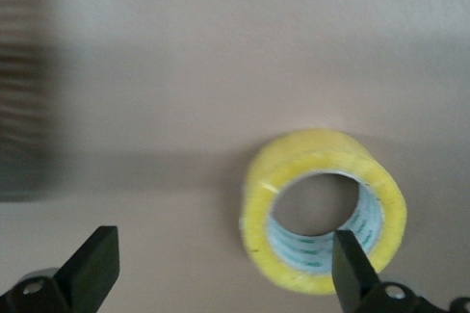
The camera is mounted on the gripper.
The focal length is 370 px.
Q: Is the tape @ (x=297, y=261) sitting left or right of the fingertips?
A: Right
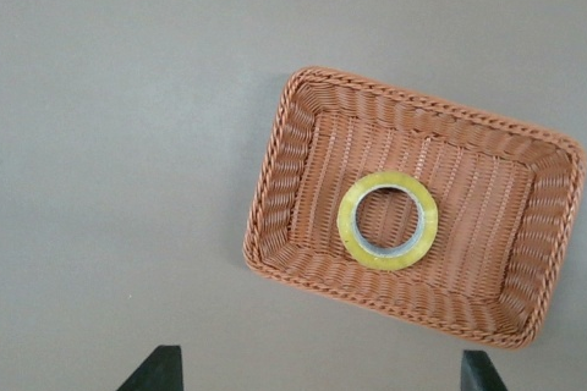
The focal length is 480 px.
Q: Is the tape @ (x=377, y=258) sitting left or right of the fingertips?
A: Right
